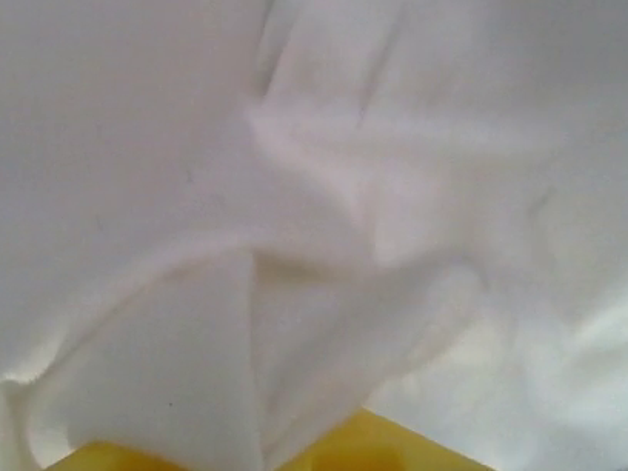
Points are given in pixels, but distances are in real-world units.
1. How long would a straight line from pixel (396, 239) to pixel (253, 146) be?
approx. 3.4 inches
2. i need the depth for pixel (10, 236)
approx. 9.8 inches
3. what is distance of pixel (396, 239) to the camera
approx. 12.4 inches
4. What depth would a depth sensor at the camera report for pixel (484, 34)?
approx. 13.9 inches
